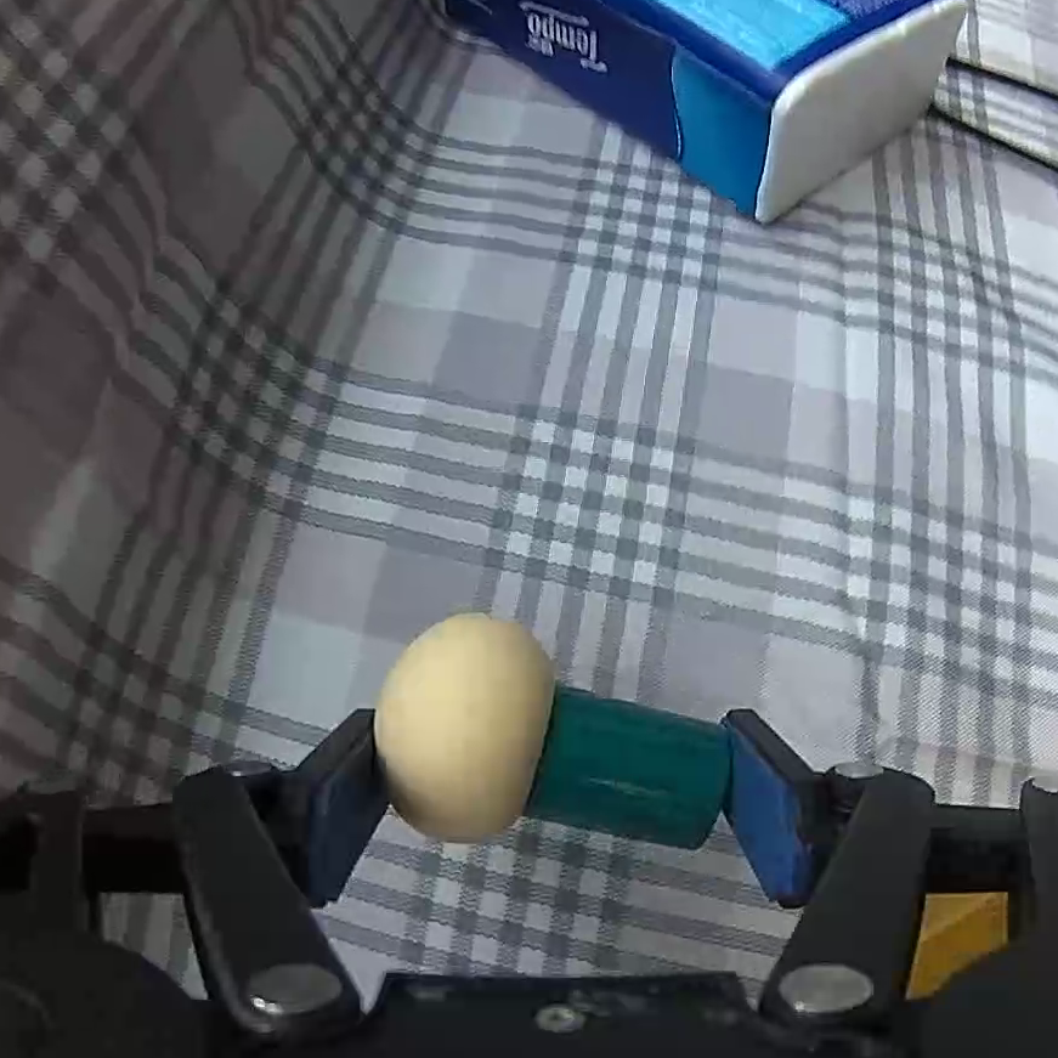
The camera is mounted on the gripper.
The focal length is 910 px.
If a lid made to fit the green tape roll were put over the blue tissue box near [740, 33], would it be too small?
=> yes
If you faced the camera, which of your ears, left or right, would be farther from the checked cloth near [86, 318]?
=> left
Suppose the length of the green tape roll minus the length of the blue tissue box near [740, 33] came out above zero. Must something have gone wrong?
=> yes
